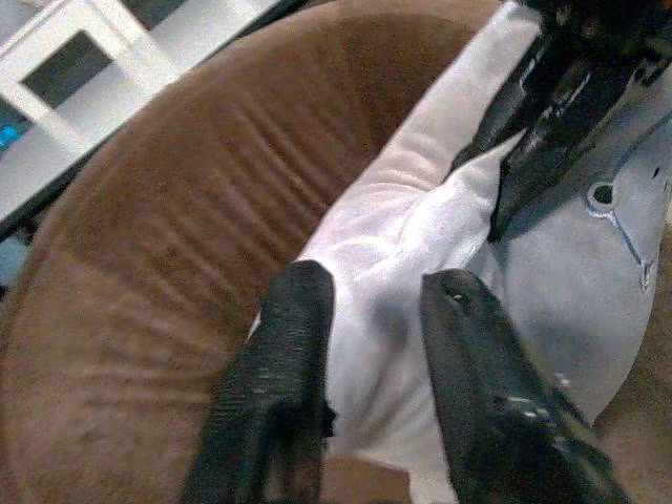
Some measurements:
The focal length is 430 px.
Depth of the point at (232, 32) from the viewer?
638 millimeters
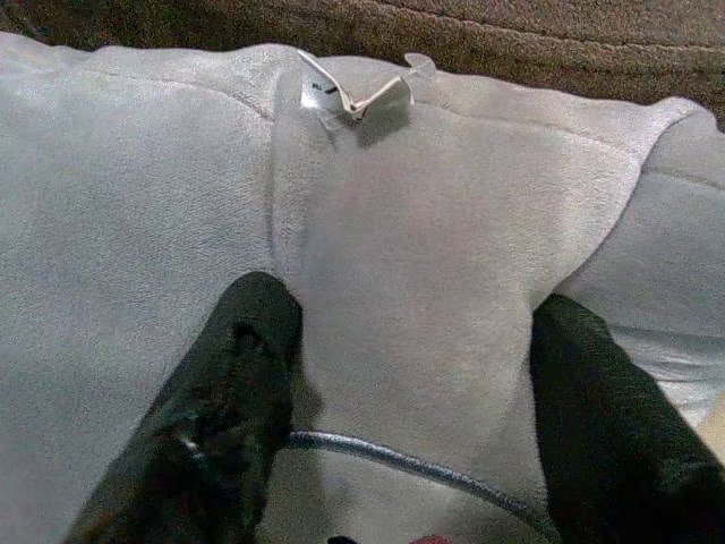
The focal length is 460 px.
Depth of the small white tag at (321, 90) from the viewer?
100 millimeters
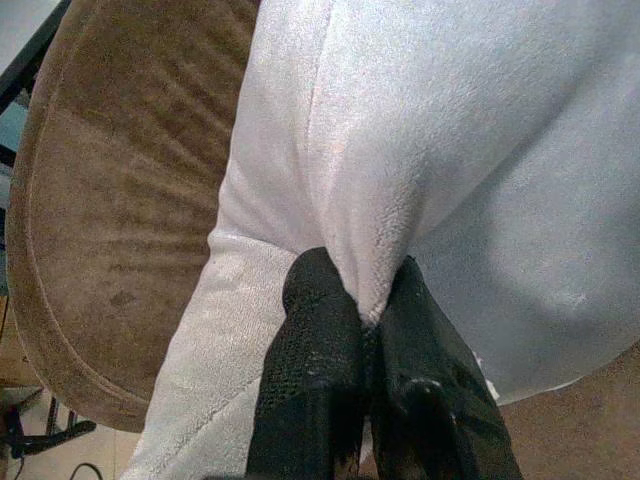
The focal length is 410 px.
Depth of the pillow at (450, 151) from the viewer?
68 millimeters
